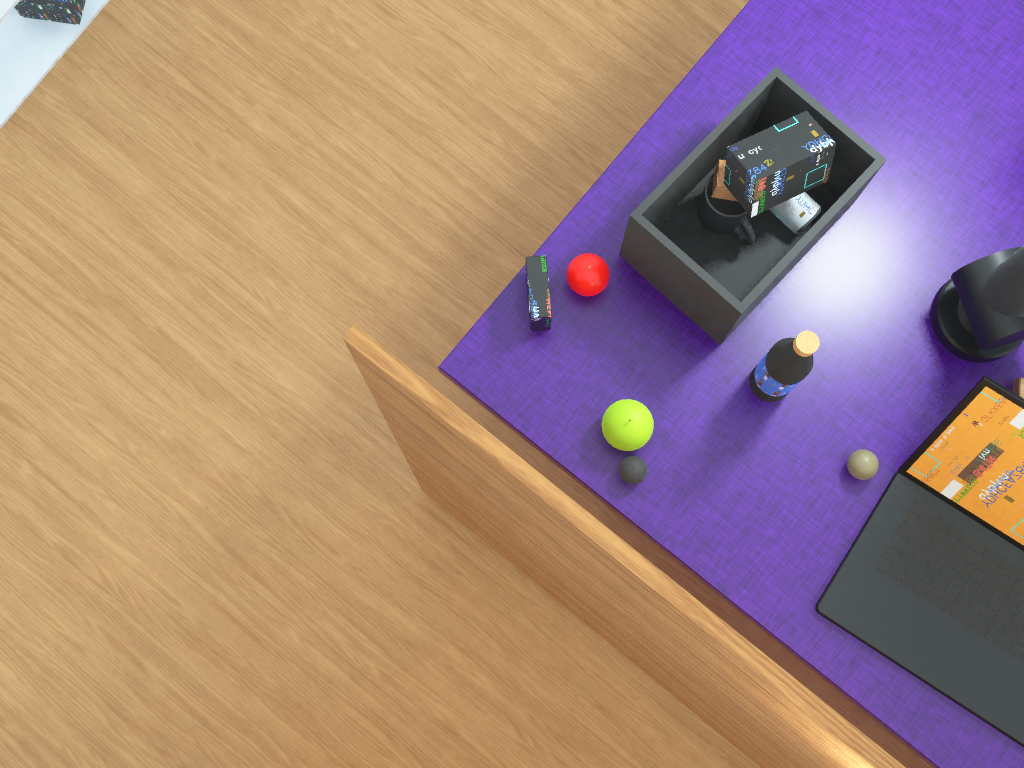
If I'm looking through this camera, how far away is the ball at (633, 470)? Answer in metres. Roughly is fine. -> 1.7 m
Is the laptop at (949, 562) nearer than 4 m to the camera or not? True or false? -> true
In this image, which is closer: the surface at (840, 704) or the box at (538, 293)? -> the box at (538, 293)
Identify whichever of the surface at (746, 104) and the surface at (685, 65) lies farther from the camera. -> the surface at (685, 65)
What distance is there between the box at (538, 293) and the surface at (685, 65)? Answer in metres. Roughly is fine. -> 1.2 m
